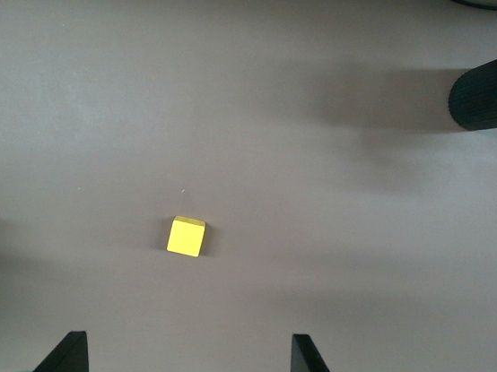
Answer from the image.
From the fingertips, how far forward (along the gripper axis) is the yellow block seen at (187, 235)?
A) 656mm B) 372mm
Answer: B) 372mm
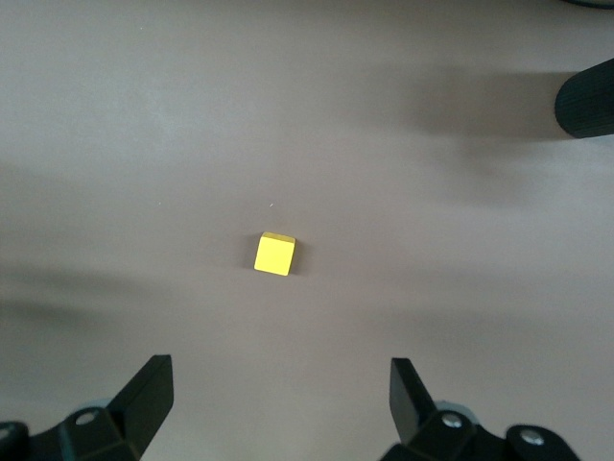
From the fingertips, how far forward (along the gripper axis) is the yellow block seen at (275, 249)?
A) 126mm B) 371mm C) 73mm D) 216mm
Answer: B) 371mm
